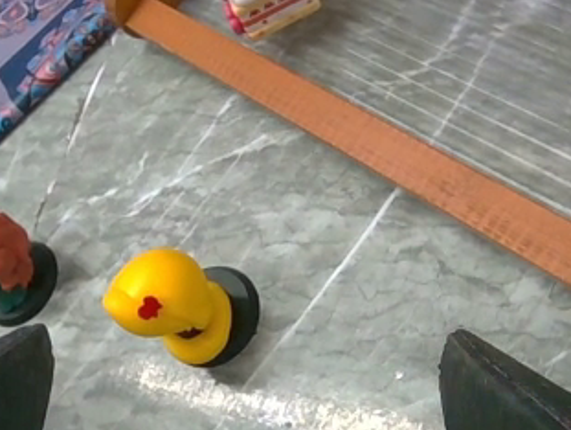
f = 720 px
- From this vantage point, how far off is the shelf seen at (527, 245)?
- about 26.1 centimetres
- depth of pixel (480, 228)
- about 27.1 centimetres
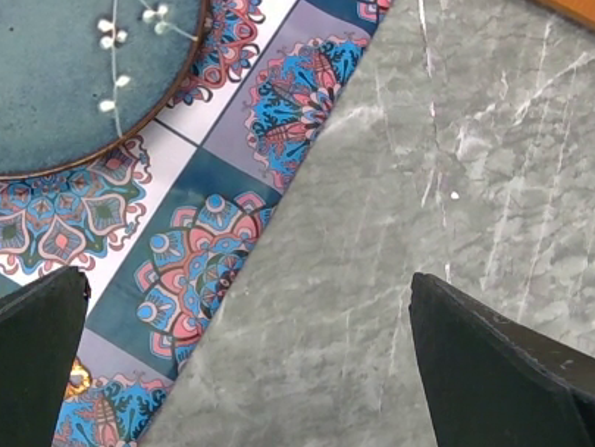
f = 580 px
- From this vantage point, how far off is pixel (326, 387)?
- about 33.0 centimetres
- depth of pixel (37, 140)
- about 29.0 centimetres
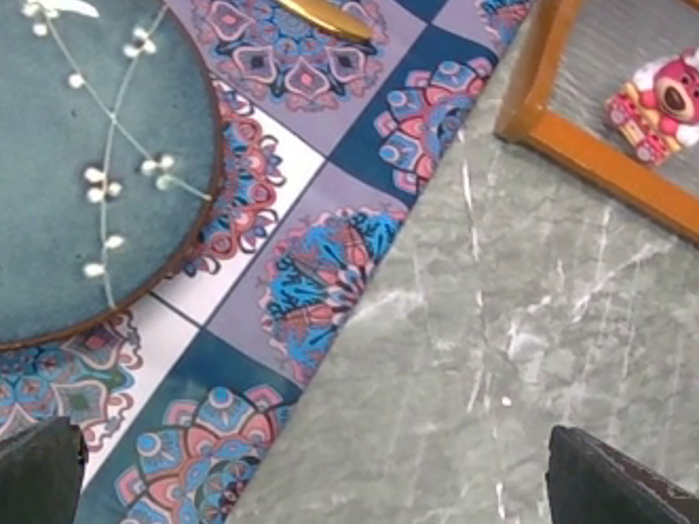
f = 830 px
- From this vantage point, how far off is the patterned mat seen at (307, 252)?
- about 41.5 centimetres
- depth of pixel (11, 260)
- about 35.3 centimetres
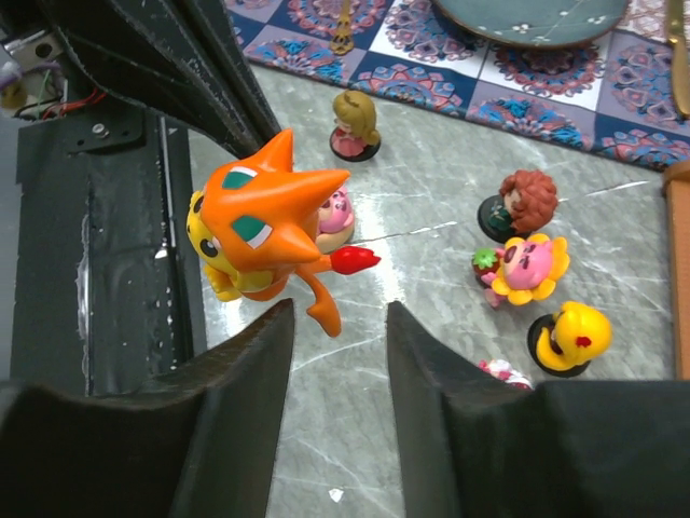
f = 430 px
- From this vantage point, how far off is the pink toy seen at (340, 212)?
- about 32.2 centimetres
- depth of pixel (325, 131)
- about 39.7 centimetres
